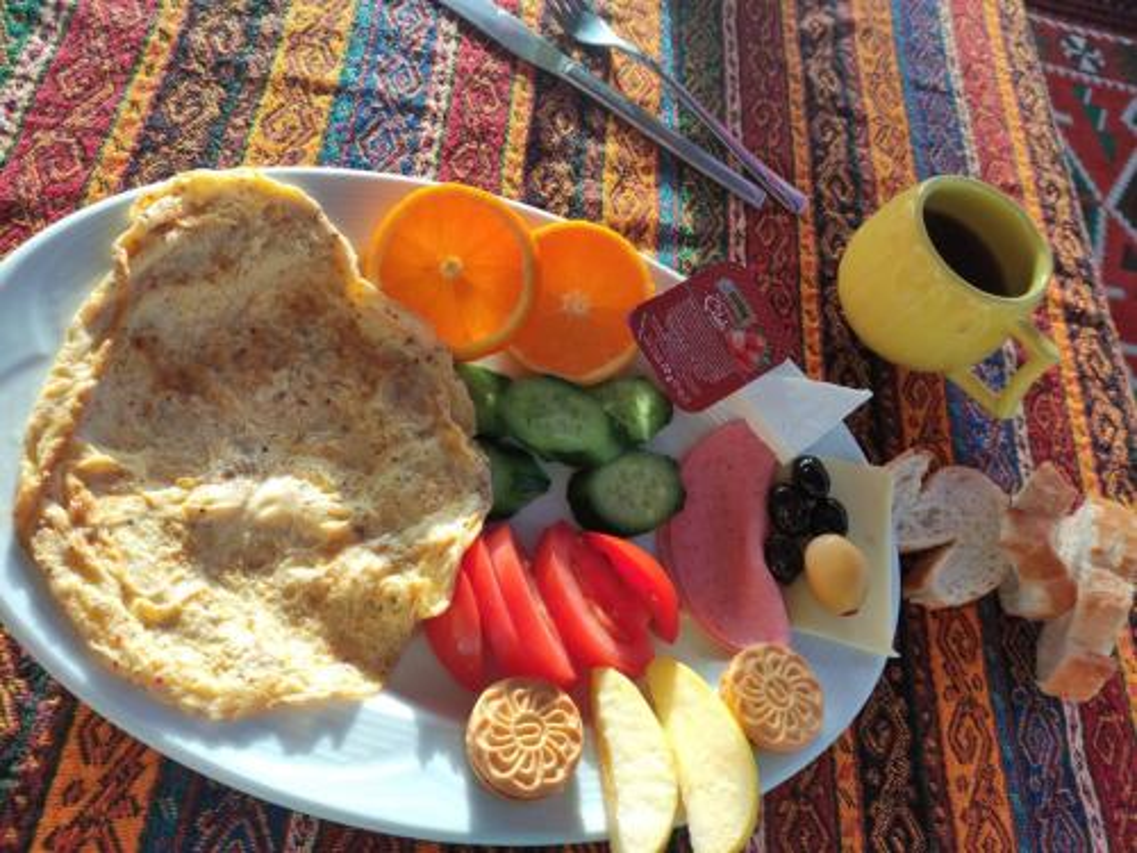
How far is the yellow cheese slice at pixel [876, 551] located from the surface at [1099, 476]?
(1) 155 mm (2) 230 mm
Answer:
1
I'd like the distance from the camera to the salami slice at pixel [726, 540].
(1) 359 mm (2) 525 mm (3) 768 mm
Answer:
2
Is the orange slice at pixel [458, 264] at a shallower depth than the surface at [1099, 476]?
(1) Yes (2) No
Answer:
1
